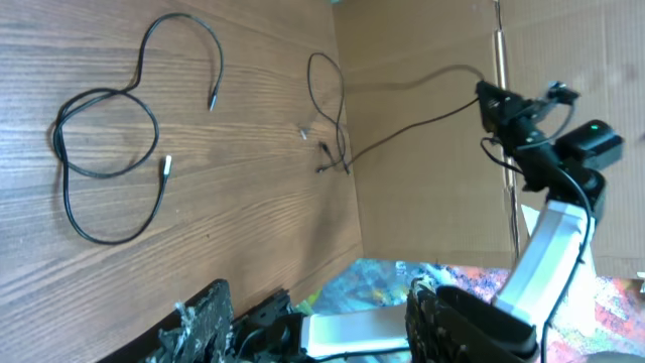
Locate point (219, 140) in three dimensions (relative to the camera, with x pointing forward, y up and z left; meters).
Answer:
(0.613, 0.077, 0.195)

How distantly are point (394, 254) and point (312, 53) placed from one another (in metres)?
0.637

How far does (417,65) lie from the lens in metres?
0.899

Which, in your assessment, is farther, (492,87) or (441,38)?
(441,38)

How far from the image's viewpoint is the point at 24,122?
0.380m

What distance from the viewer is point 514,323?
387mm

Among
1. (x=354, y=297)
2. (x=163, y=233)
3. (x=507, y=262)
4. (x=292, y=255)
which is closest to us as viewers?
(x=163, y=233)

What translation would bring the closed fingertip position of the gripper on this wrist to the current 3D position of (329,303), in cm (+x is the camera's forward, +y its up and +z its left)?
(108.9, -40.4, -2.1)

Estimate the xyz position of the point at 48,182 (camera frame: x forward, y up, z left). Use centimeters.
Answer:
(39.5, 0.0, 33.5)

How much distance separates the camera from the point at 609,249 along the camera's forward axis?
72.6 cm

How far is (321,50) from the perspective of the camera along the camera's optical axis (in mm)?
936

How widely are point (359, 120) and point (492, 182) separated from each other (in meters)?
0.415

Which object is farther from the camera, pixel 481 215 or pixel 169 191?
pixel 481 215

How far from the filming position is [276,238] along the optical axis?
0.726 metres

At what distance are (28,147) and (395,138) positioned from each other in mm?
808

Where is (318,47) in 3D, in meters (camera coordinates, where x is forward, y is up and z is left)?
(0.927, 0.380, 0.013)

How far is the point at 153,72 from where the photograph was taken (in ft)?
1.688

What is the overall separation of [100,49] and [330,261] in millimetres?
686

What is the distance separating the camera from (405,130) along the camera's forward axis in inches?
37.02

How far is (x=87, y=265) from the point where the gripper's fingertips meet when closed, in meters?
0.455

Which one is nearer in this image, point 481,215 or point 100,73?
point 100,73

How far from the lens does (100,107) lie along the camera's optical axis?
448 mm

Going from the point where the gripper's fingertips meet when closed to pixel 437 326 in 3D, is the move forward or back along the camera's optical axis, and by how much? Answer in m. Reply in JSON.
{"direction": "back", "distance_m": 0.024}

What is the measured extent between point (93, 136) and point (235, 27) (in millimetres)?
365

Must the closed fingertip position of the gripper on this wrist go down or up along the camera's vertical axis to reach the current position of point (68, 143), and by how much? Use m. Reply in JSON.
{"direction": "up", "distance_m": 0.083}

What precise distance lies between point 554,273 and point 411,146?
0.569m

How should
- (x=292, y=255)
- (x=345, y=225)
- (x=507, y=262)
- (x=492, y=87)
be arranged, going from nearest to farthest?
1. (x=492, y=87)
2. (x=292, y=255)
3. (x=507, y=262)
4. (x=345, y=225)
